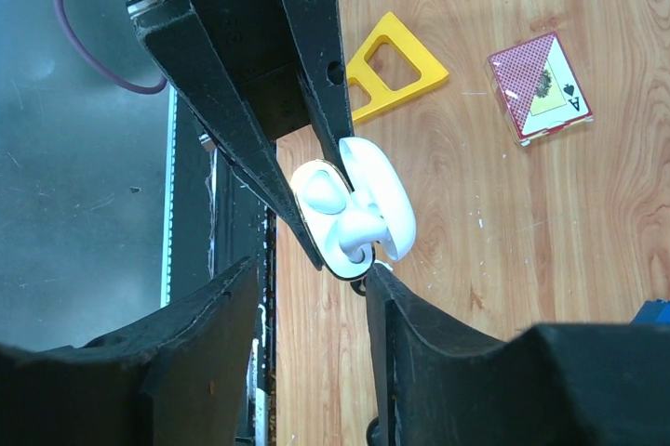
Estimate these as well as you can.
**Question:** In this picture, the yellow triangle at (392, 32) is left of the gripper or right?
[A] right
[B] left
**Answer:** [A]

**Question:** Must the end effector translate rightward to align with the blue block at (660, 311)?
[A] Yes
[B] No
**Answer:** [A]

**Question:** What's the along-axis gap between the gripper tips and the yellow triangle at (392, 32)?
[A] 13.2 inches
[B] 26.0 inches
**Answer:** [A]

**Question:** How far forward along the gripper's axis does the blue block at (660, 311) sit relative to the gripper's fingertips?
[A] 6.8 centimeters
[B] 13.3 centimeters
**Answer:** [A]

